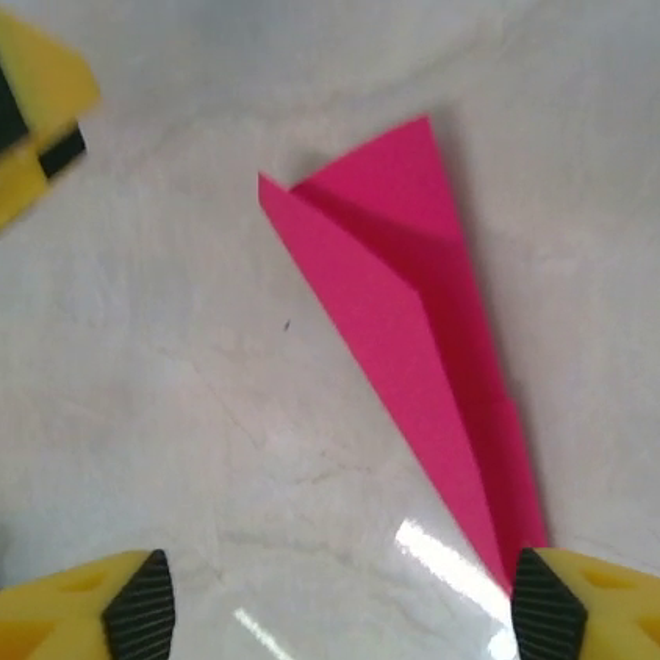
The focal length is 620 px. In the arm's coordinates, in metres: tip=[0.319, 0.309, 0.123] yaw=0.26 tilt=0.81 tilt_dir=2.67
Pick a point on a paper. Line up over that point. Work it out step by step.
Paper: at (369, 230)
Spot straight below the gripper: (579, 479)
Error right in the image ≈ -0.069 m
Error up in the image ≈ 0.084 m
Image right, in the arm's axes = (cos(yaw), sin(yaw)) = (cos(0.26), sin(0.26)) = (0.966, 0.257)
Image up, in the arm's axes = (-sin(yaw), cos(yaw)) = (-0.257, 0.966)
Move = error right × image right + error up × image up = -0.069 × (0.966, 0.257) + 0.084 × (-0.257, 0.966) = (-0.088, 0.063) m
Goal = tip + move = (0.319, 0.309) + (-0.088, 0.063) = (0.231, 0.372) m
Length of the move = √((-0.088)² + 0.063²) = 0.108 m
Lined up before the move (within 0.02 m)? 0.108 ≥ 0.02, so no
